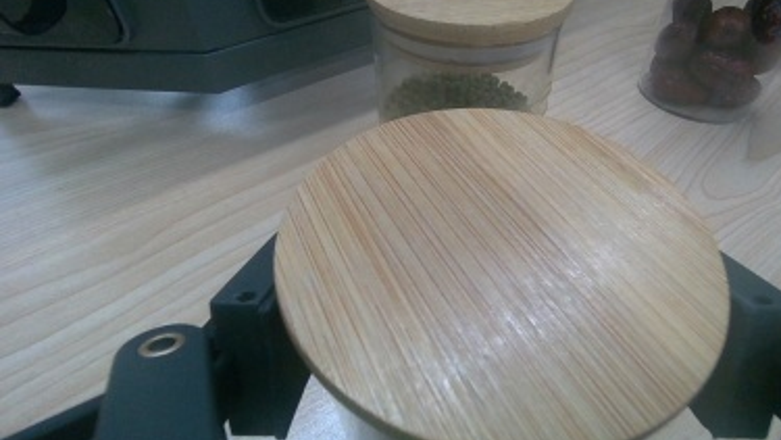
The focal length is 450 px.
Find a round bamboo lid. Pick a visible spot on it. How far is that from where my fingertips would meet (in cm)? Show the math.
Where the fingertips would meet: at (479, 248), depth ~ 11.4 cm
Round bamboo lid: at (500, 282), depth ~ 6.7 cm
Forward = object depth - fingertip depth = 6.7 - 11.4 = -4.7 cm
Right of the fingertips ~ -0.1 cm
Down from the fingertips ~ 0.2 cm
Total distance = sqrt(forward**2 + right**2 + down**2) = sqrt((-4.7)**2 + (-0.1)**2 + 0.2**2) = 4.7 cm
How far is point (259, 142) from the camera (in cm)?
22.5
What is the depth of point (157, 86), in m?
0.222
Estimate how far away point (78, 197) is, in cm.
19.6
